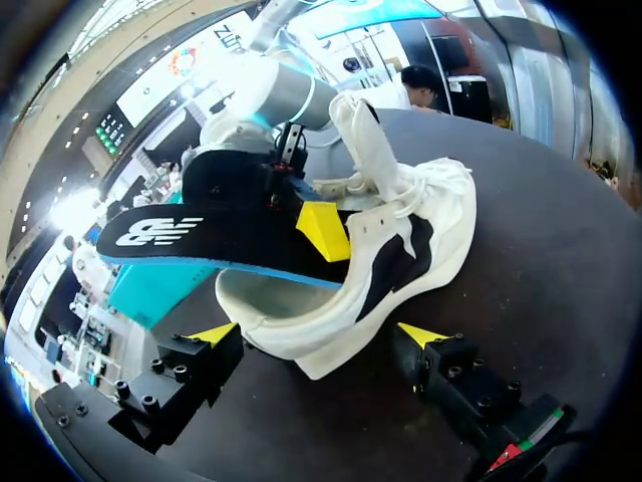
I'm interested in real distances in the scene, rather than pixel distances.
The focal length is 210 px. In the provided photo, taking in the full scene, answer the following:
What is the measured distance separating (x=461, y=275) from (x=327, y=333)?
0.145 meters

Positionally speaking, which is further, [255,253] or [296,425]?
[296,425]

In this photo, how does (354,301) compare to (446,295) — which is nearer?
(354,301)

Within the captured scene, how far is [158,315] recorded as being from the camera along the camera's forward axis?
37.7cm

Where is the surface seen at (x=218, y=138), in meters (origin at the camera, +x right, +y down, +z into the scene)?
(-0.128, -0.137, 0.222)

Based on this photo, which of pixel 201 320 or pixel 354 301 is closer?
pixel 354 301

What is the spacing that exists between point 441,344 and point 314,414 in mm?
152

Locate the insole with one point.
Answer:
[202,236]

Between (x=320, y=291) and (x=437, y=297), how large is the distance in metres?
0.114

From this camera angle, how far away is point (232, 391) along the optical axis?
199 mm

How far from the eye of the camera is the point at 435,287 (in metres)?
0.167

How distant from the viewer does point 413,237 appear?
14.8 centimetres

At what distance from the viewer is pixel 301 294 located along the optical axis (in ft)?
0.517

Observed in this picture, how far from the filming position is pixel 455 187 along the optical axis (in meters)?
0.152

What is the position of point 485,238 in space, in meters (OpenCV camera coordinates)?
(0.181, -0.008, 0.180)

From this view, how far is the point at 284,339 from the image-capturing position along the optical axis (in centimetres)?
12.6

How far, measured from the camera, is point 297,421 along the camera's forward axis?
15.0 cm

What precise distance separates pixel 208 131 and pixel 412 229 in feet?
0.935
